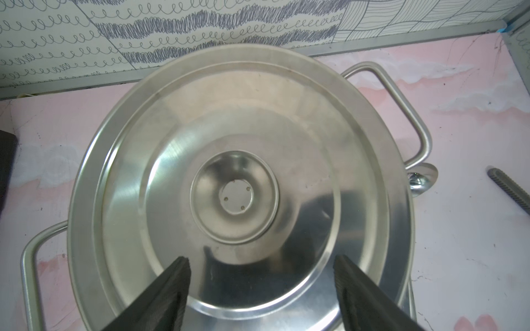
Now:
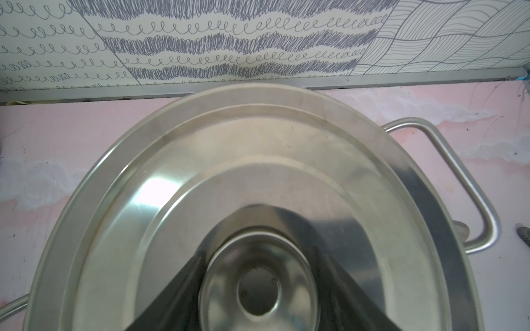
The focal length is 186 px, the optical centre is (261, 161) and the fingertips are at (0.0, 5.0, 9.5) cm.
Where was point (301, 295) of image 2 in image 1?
[266, 193]
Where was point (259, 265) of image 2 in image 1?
[236, 178]
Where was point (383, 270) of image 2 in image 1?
[331, 174]
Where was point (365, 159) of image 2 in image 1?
[320, 96]
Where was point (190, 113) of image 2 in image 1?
[176, 73]
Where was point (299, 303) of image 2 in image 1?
[265, 199]
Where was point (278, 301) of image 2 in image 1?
[251, 201]
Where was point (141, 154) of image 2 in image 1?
[141, 110]
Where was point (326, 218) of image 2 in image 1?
[287, 140]
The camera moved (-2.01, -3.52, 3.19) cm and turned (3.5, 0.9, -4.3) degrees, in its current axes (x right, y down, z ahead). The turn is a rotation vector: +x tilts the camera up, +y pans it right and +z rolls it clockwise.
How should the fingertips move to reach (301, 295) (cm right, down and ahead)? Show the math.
In image 1: (266, 193)
Lens distortion: small
With the camera's turn undone = (266, 193) rotated by (-3.5, -0.9, 4.3) degrees = (260, 205)
Parallax in y = 205 − 295 = -90 px
Pixels from centre = 205 − 161 = 44 px
Depth = (focal length × move down − pixels from centre × move ahead) ÷ parallax = (186 × (-3.52) − 44 × 3.19) ÷ (-90) = (-654.72 − 140.36) ÷ (-90) = -795.08 ÷ (-90) = 8.8 cm
Right of the camera ≈ 1.9 cm
Down from the camera ≈ 6.0 cm
Offset = (right, down, depth) − fingertips = (1.9, 6.0, 8.8) − (0.0, 5.0, 9.5) = (1.9, 1.0, -0.7) cm
Would the fingertips close on that exact spot? yes
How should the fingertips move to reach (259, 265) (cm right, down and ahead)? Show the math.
In image 1: (236, 178)
Lens distortion: small
With the camera's turn undone = (236, 178) rotated by (-3.5, -0.9, 4.3) degrees = (231, 188)
Parallax in y = 188 − 265 = -77 px
Pixels from centre = 188 − 161 = 27 px
Depth = (focal length × move down − pixels from centre × move ahead) ÷ parallax = (186 × (-3.52) − 27 × 3.19) ÷ (-77) = (-654.72 − 86.13) ÷ (-77) = -740.85 ÷ (-77) = 9.6 cm
Right of the camera ≈ -0.1 cm
Down from the camera ≈ 5.0 cm
Offset = (right, down, depth) − fingertips = (-0.1, 5.0, 9.6) − (0.0, 5.0, 9.5) = (-0.1, 0.0, 0.1) cm
Would the fingertips close on that exact spot? yes
